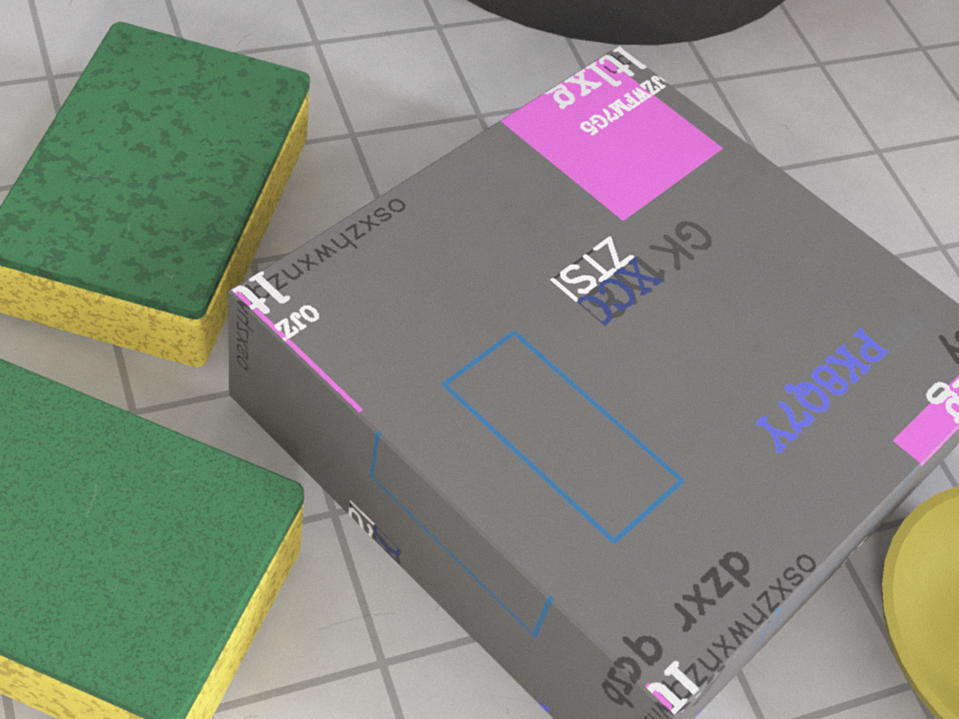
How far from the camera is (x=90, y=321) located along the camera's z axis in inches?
16.10

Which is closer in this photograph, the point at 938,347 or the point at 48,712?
the point at 48,712

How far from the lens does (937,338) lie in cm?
39.7

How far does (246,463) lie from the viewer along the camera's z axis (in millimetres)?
361

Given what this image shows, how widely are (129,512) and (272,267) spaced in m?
0.077

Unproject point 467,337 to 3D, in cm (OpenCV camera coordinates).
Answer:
(-0.3, -0.6, 37.4)

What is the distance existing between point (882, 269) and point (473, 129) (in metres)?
0.157

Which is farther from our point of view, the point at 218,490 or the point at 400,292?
the point at 400,292

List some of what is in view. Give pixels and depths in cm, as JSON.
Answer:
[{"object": "sponge", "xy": [151, 193], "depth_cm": 41.4}]

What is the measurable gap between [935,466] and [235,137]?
9.43 inches

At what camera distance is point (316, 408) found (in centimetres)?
37.2

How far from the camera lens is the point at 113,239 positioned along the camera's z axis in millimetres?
402

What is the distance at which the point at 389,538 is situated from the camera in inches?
15.09

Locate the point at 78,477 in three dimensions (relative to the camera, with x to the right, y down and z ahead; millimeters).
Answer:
(-102, 30, 352)

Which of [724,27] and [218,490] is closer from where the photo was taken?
[218,490]

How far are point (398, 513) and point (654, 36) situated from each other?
24.4 centimetres

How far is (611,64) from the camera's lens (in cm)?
44.5

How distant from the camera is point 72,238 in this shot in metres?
0.400
